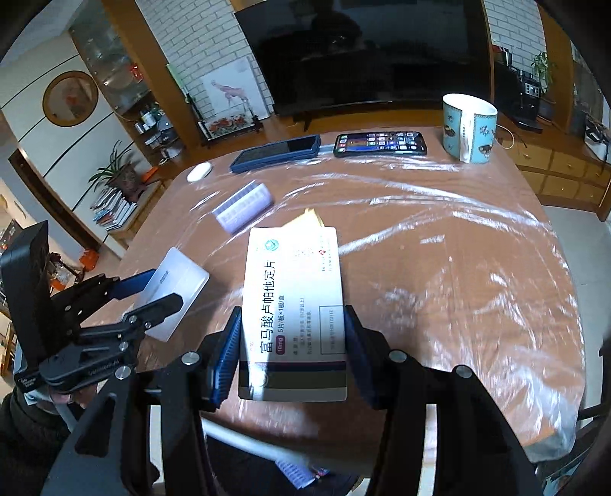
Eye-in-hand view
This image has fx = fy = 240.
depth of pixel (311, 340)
around 10.1 cm
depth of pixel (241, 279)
around 25.2 cm
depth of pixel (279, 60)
around 87.3 cm
